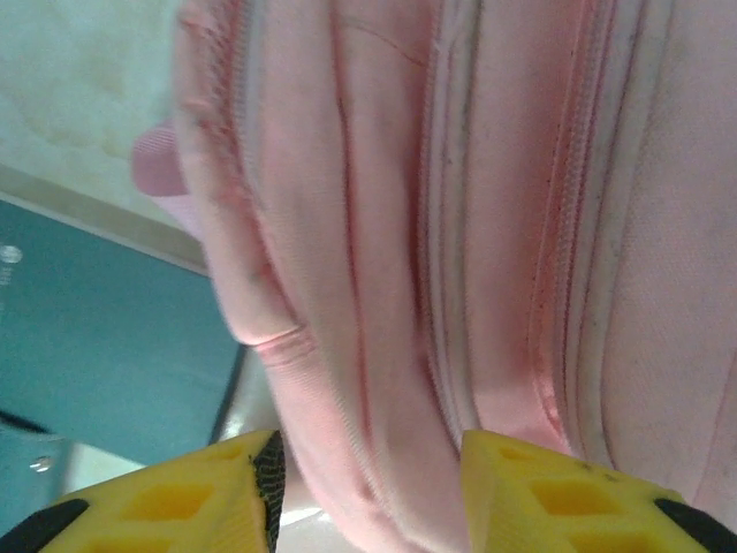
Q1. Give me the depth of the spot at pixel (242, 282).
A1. Around 10.7 cm

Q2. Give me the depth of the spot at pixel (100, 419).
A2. Around 19.3 cm

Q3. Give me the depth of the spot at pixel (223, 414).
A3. Around 19.8 cm

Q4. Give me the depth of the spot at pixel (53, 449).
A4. Around 19.8 cm

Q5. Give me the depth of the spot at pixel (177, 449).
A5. Around 19.4 cm

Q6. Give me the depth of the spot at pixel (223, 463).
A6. Around 7.6 cm

